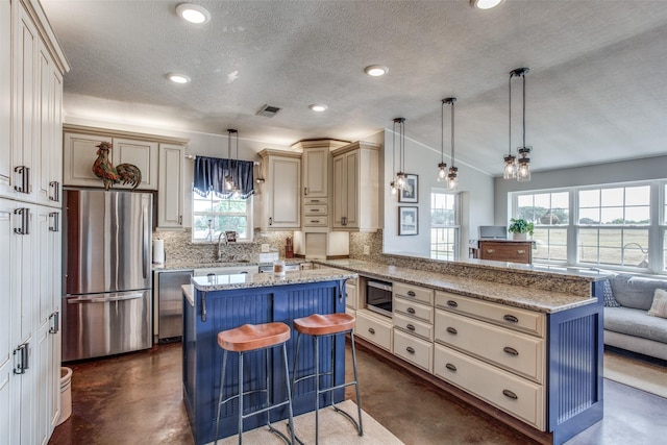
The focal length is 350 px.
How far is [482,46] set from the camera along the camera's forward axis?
2.42 m

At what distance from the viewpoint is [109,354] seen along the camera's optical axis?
11.8ft

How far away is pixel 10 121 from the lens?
4.89 feet

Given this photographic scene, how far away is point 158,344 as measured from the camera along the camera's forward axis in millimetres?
3963

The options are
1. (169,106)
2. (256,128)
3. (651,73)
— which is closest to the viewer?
(651,73)

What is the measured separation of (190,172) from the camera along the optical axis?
15.1 ft

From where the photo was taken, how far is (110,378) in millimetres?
3127

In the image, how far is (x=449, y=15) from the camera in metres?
2.06

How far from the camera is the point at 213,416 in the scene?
88.5 inches

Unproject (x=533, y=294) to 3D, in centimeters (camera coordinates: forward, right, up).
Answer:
(255, 146, -53)

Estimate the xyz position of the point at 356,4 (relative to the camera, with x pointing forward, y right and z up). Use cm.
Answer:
(198, 13, 124)

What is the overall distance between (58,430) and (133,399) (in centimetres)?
49

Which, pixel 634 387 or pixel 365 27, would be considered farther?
pixel 634 387

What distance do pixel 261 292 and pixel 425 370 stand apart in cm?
164

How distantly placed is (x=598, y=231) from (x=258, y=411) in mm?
4928

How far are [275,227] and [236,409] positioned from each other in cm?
277

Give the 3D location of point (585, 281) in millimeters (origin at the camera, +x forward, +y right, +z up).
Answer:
(2434, 1759, -415)

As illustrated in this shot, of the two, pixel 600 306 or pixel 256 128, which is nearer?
pixel 600 306

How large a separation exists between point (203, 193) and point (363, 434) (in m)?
3.50

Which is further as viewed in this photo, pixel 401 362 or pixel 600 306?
pixel 401 362

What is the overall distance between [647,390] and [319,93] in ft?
12.4

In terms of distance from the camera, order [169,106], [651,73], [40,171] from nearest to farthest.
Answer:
[40,171], [651,73], [169,106]

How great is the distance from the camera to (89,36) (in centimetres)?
231
